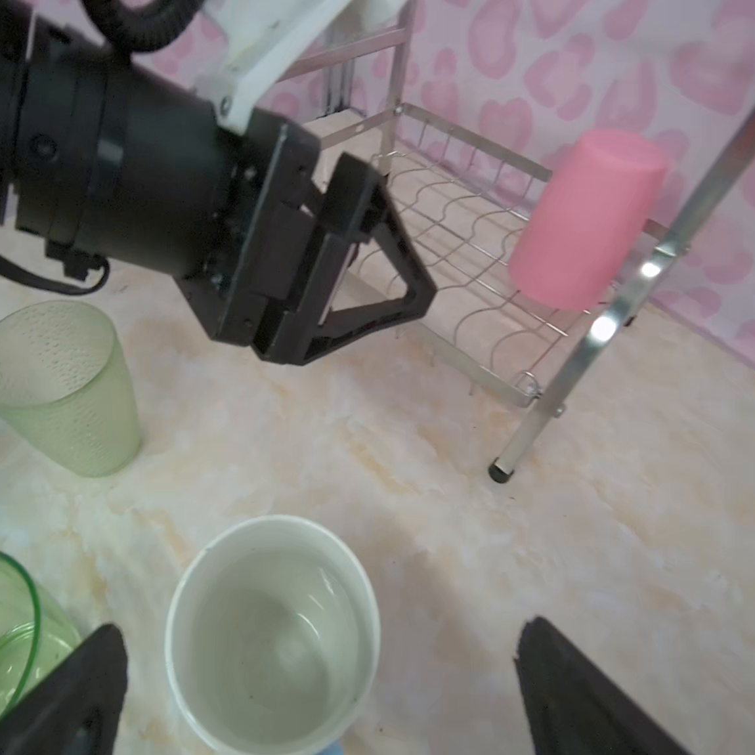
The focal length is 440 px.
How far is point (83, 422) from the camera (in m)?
0.251
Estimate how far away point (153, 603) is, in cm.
26.8
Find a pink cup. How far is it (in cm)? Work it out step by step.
Pixel: (582, 231)
Opposite edges: (542, 193), (633, 244)
Apparent span = √((633 - 542)² + (244 - 193)²) = 104 px
Real span ≈ 7.3 cm
Depth = focal length · real span / apparent span = 440 · 7.3 / 104 = 30.9 cm
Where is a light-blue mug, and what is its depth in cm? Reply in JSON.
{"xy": [272, 627], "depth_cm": 26.4}
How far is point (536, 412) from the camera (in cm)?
27.0
